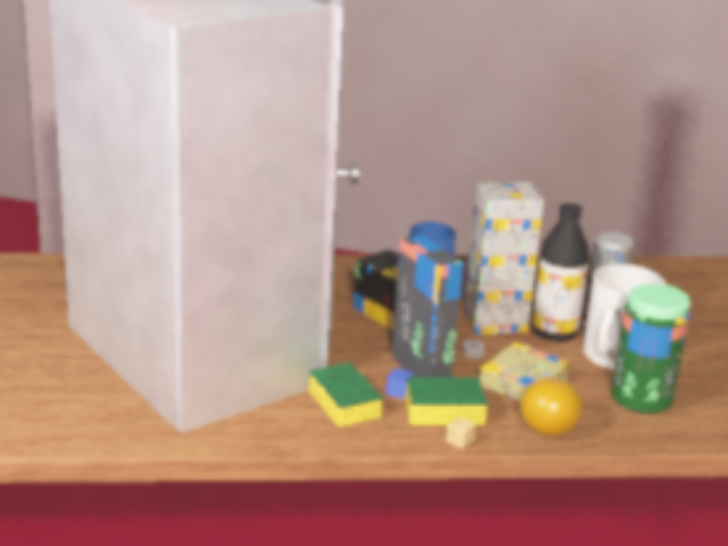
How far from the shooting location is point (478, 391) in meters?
1.474

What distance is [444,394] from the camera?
1464 millimetres

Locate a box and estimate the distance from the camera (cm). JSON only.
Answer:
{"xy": [502, 257], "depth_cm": 162.4}

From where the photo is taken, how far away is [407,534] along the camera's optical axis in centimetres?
277.4

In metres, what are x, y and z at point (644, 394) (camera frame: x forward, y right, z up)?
(1.490, 0.343, -0.148)

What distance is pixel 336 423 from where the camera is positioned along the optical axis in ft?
4.746

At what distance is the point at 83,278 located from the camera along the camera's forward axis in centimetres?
154.9

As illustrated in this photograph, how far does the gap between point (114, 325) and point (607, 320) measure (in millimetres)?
626

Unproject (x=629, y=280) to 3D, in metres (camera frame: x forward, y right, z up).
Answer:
(1.645, 0.358, -0.010)

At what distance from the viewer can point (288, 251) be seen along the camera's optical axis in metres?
1.408

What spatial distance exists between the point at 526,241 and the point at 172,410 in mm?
529

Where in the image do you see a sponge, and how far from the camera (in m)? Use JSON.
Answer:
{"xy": [444, 399], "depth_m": 1.453}

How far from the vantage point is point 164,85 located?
1.244m

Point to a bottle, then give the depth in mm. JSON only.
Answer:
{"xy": [560, 278], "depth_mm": 1620}

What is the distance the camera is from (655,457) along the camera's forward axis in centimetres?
142.8
